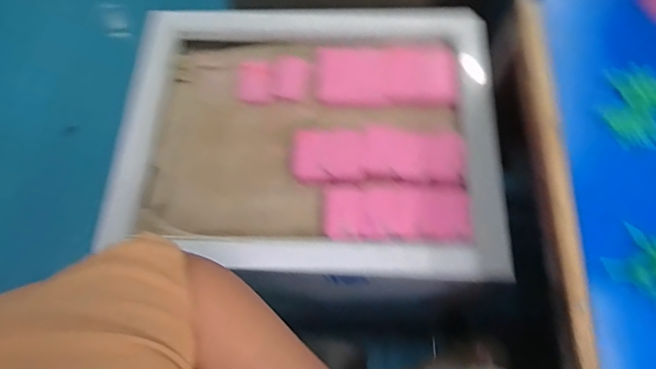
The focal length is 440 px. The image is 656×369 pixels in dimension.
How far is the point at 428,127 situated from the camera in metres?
0.622

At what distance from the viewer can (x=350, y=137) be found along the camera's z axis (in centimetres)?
61.6

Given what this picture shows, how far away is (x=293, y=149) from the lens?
0.611 m

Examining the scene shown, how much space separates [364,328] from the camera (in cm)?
107.1

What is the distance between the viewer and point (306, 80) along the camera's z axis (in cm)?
67.0

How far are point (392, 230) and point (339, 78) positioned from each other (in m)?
0.256

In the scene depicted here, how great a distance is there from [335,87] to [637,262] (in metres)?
0.444

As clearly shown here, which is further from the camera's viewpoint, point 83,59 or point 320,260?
point 83,59

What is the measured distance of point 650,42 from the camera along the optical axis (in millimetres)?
458

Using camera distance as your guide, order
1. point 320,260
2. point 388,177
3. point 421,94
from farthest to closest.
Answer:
point 421,94 > point 388,177 > point 320,260

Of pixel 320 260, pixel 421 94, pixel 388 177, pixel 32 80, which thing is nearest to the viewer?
pixel 320 260

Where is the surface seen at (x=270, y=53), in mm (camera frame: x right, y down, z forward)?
(-89, -204, 687)

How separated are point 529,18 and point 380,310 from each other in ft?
2.494

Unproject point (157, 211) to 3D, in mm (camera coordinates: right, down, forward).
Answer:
(-233, 37, 605)

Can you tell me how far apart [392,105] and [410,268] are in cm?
25.3

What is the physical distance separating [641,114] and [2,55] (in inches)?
79.90

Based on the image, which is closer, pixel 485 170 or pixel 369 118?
pixel 485 170

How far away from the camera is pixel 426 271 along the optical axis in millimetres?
514

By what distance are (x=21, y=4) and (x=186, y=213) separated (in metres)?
1.606

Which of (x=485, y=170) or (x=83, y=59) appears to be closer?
(x=485, y=170)

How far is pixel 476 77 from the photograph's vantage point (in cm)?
64.3

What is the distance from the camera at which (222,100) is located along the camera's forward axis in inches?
25.13

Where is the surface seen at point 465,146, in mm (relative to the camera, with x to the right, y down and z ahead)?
(186, -52, 601)
